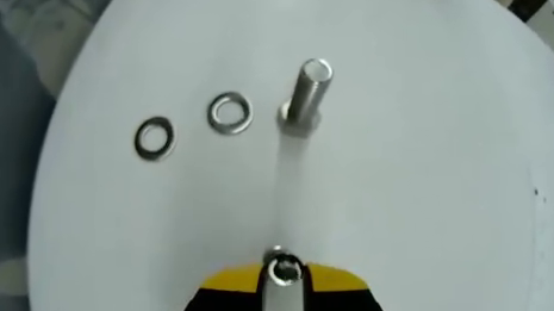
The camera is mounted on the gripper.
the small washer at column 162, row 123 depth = 7.2 inches.
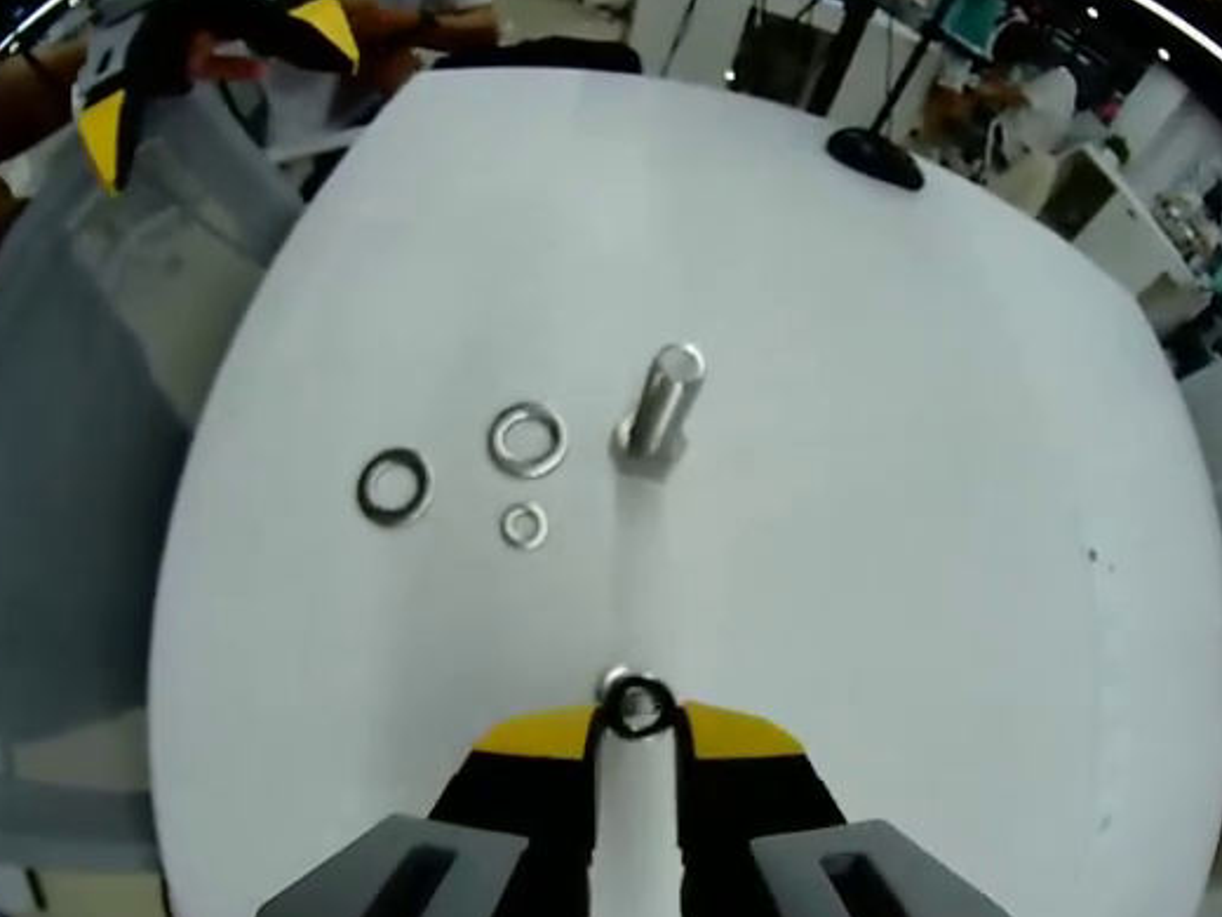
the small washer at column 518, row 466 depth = 8.3 inches.
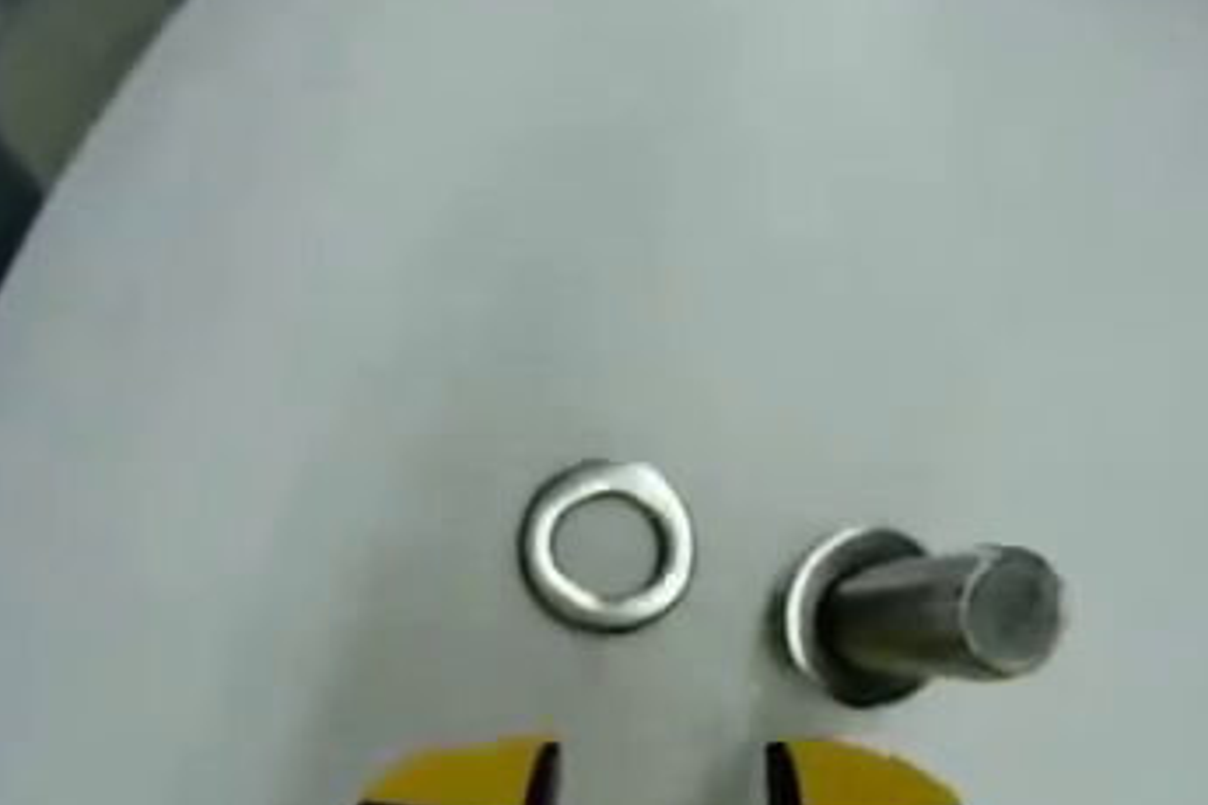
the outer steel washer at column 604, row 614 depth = 5.6 inches.
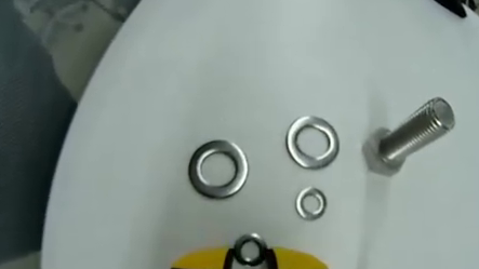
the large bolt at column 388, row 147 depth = 4.6 inches.
